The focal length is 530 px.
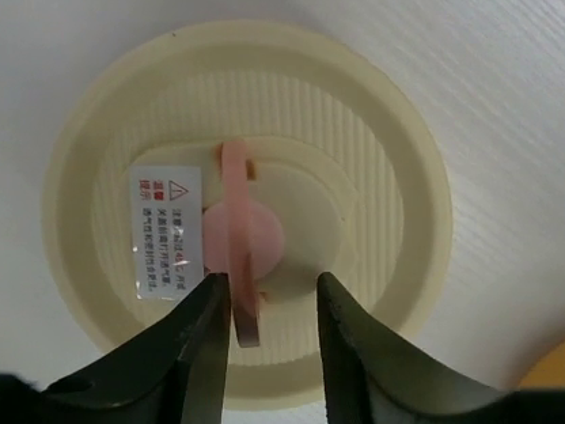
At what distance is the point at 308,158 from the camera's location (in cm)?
14.9

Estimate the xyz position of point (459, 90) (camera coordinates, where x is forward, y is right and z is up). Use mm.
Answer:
(199, 66, 45)

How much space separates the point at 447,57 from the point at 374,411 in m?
0.16

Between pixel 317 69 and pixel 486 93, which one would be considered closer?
pixel 317 69

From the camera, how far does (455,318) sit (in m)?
0.23

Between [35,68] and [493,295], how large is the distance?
8.02 inches

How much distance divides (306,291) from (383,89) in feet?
0.20

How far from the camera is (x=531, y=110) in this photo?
0.658 feet

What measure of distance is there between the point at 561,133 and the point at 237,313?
143mm

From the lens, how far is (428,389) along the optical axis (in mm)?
72

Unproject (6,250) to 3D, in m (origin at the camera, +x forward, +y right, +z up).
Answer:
(0.219, -0.117, -0.016)

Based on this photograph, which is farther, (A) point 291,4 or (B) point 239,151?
(A) point 291,4

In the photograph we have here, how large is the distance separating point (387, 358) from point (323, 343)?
0.04m

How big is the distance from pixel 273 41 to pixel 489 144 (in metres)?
0.11

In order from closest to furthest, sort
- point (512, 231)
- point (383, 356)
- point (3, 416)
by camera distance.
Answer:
1. point (3, 416)
2. point (383, 356)
3. point (512, 231)

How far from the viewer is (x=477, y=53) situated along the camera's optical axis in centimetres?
19.5

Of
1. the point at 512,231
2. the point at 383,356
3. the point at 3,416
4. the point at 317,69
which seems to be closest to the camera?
the point at 3,416

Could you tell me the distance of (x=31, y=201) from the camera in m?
0.21

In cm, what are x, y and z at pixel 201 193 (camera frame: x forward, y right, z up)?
(15.2, -2.3, 0.5)

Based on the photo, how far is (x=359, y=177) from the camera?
0.15m

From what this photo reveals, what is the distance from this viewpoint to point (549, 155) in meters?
0.21

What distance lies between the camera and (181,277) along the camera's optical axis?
0.517 ft
